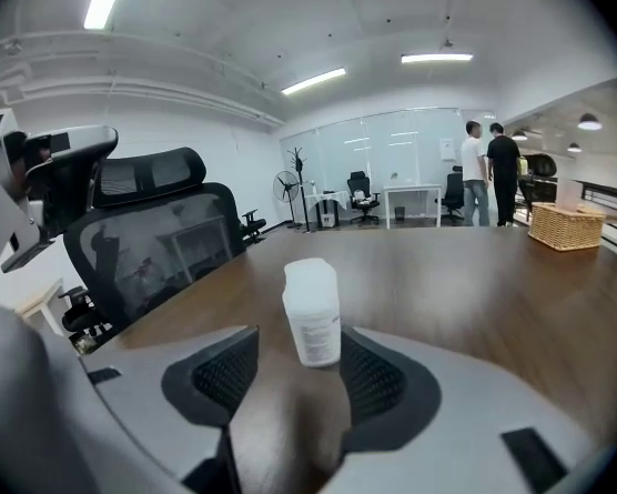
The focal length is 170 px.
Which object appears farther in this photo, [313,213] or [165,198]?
[313,213]

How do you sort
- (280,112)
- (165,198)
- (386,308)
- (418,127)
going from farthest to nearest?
1. (280,112)
2. (418,127)
3. (165,198)
4. (386,308)

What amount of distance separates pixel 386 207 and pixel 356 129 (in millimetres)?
1924

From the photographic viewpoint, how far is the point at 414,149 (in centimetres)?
287.7

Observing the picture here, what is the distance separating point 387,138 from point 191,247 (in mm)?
4001

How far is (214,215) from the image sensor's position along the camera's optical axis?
48.4 centimetres

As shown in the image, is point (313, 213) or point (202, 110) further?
point (313, 213)

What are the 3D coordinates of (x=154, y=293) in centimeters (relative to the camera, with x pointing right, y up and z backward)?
(-41.3, -12.8, -34.1)

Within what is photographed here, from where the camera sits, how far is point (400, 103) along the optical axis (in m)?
2.607

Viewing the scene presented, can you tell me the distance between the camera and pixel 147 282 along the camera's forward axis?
327 millimetres

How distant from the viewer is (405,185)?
2.700 m

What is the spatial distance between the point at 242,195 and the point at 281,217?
134.9cm

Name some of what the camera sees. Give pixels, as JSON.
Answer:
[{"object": "container", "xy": [312, 310]}]

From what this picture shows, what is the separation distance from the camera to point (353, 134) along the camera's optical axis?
3257 millimetres

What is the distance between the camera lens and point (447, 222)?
2614 mm

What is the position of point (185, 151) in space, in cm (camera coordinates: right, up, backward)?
(-37.9, 30.1, -40.3)

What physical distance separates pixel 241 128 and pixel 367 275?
4.181m

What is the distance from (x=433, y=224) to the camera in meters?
2.753
